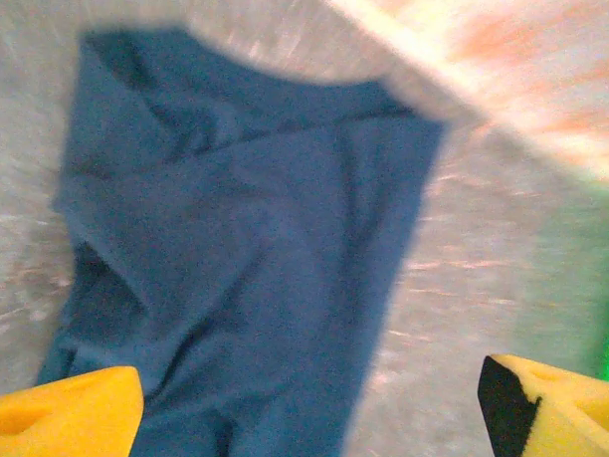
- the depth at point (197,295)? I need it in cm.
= 23.0
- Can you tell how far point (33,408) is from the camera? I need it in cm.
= 6.8
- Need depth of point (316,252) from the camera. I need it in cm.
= 26.7
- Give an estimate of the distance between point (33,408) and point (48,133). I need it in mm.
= 160
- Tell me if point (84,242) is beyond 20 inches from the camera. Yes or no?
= No
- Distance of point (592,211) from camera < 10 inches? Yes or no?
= No
